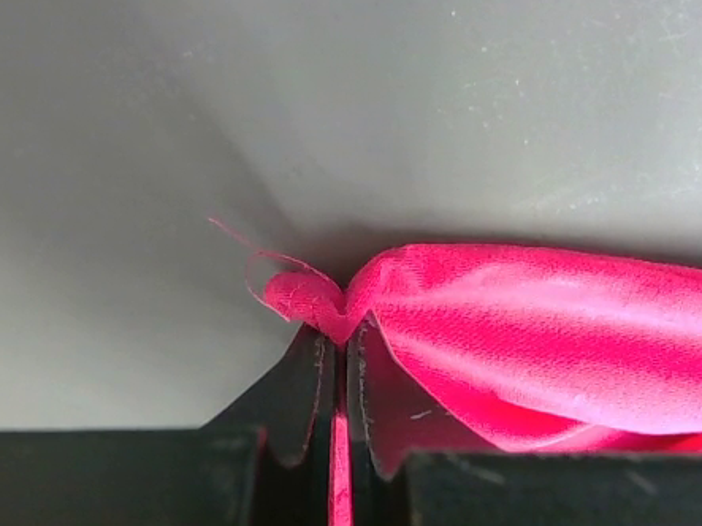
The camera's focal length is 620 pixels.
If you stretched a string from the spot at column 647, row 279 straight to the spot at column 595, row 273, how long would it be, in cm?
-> 1.1 centimetres
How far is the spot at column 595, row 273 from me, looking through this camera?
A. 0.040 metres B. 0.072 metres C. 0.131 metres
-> C
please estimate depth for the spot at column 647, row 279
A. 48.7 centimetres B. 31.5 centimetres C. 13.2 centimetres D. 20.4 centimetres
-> C
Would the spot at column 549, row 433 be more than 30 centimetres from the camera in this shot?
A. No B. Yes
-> A
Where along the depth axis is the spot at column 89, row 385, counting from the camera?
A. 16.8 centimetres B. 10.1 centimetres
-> A
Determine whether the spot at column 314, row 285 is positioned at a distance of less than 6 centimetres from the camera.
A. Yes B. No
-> B
